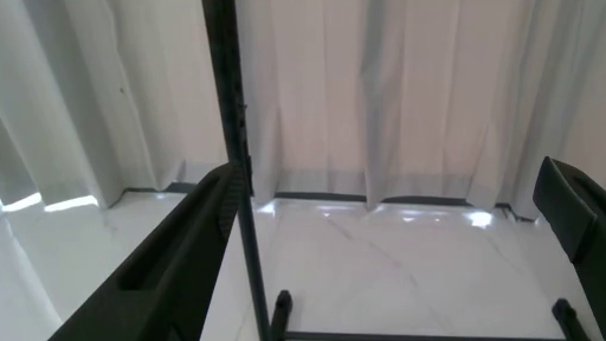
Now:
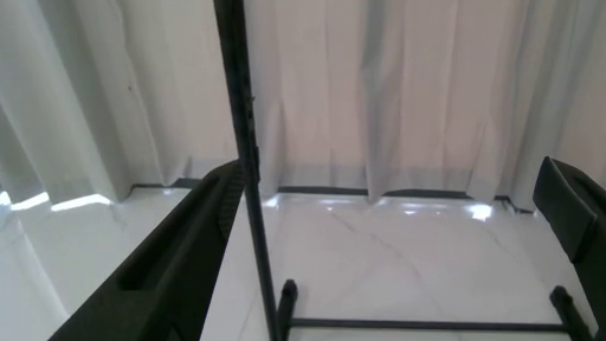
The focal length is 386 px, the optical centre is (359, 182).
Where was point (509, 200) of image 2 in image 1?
[510, 208]
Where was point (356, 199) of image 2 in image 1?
[354, 205]
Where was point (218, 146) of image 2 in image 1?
[212, 150]
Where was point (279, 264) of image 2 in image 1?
[272, 273]
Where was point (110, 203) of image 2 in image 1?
[101, 207]
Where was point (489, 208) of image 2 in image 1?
[489, 216]
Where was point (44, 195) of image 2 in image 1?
[37, 196]
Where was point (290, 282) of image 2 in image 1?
[284, 293]
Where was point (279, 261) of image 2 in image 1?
[272, 270]
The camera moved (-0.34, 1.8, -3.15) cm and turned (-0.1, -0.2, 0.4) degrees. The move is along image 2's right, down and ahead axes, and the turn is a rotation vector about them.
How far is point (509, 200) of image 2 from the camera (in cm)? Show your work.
Match in image 1: (510, 208)
Lens distortion: small
With the camera's turn undone = (510, 208) rotated by (0.1, 0.2, -0.4) degrees = (512, 206)
Shift in y = 206 - 200 = 6 px, too small to triangulate
Depth by eye ≈ 143.9 cm
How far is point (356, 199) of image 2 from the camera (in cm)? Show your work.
Match in image 1: (354, 205)
Lens distortion: small
With the camera's turn undone = (354, 205) rotated by (0.1, 0.2, -0.4) degrees = (356, 204)
Shift in y = 204 - 199 = 5 px, too small to triangulate
Depth by eye ≈ 143.1 cm
